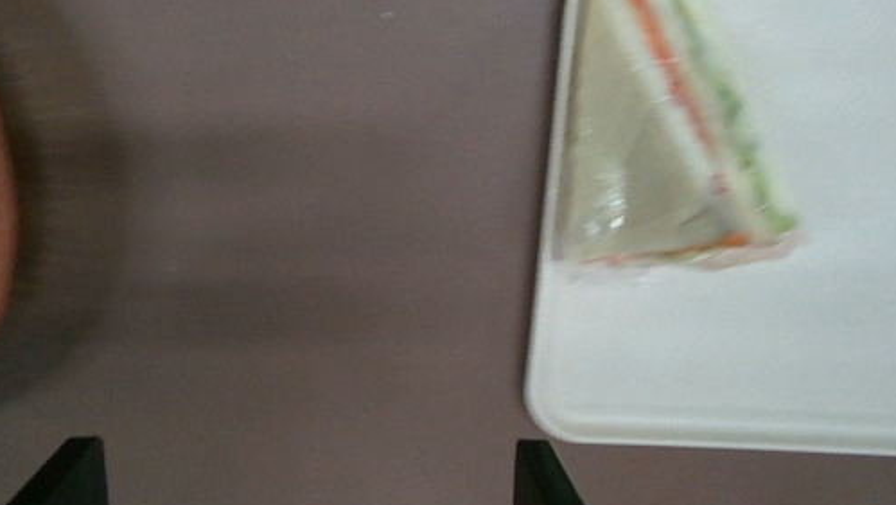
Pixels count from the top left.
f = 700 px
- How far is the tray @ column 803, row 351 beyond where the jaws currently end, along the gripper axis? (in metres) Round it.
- 0.21m or so.
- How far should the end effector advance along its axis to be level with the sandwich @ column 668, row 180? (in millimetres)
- About 180mm, forward only.
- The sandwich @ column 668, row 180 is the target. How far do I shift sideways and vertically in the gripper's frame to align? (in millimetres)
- Go 158mm to the right and 44mm up.
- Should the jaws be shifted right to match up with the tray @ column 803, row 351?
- yes
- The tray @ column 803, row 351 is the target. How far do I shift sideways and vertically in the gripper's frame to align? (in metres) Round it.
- Move 0.25m to the right and 0.05m down.
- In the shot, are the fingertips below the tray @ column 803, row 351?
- Yes.
